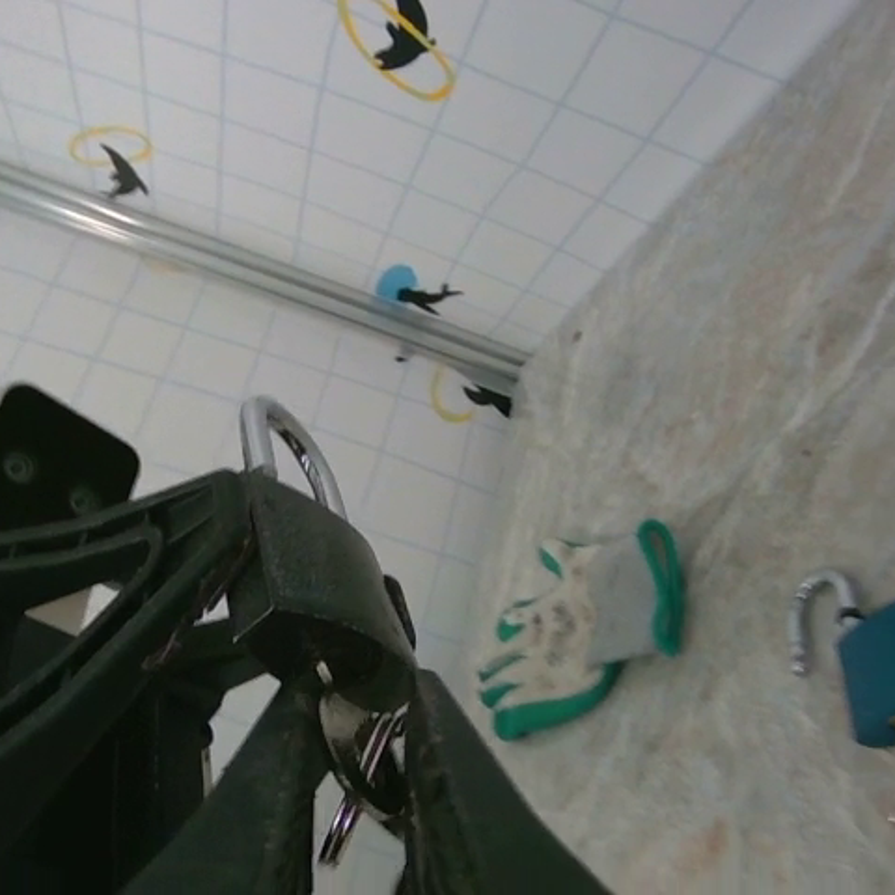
Prompt: If the blue padlock at pixel (x=879, y=662) and the key at pixel (x=373, y=748) are sorted by x with reverse=True, which ends up last, the key at pixel (x=373, y=748) or the blue padlock at pixel (x=879, y=662)?
Response: the key

Prompt: In 'from the camera, the blue padlock at pixel (x=879, y=662) is on the ___ of the key at pixel (x=373, y=748)', which option is correct, right or left?
Response: right

Prompt: A helper must lay a rope straight from the camera to one object. Which requires the shortest rope, the key at pixel (x=373, y=748) or the blue padlock at pixel (x=879, y=662)?
Response: the key

